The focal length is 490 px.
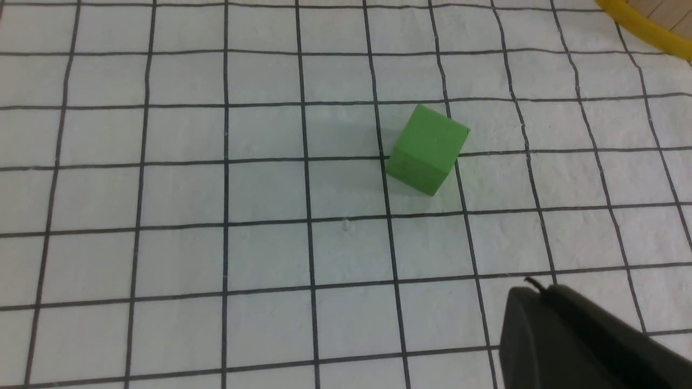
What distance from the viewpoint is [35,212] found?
278 mm

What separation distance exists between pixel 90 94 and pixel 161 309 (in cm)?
14.6

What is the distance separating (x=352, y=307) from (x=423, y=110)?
0.397 feet

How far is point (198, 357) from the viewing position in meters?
0.260

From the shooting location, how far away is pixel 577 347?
0.299 feet

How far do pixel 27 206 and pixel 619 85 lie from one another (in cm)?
39.3

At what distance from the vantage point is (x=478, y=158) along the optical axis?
1.046 ft

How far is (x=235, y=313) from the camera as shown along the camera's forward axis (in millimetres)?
269

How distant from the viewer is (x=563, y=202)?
314 millimetres

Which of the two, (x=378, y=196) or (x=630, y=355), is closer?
(x=630, y=355)

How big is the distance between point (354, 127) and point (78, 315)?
0.192 meters

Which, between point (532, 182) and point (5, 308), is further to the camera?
point (532, 182)

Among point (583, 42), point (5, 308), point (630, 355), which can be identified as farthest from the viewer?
point (583, 42)

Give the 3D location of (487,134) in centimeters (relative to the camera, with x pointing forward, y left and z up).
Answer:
(32.6, -9.2, 4.4)

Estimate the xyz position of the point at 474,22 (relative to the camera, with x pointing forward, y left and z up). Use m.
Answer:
(0.360, -0.092, 0.131)

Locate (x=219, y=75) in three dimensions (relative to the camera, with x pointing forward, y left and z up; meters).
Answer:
(0.323, 0.086, 0.083)

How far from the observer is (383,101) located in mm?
328

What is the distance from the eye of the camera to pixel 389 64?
0.339 meters

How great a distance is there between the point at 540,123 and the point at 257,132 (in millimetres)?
190

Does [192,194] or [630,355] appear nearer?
[630,355]

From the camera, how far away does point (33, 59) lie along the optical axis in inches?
12.35

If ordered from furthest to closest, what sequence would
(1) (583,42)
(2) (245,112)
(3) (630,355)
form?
(1) (583,42) → (2) (245,112) → (3) (630,355)
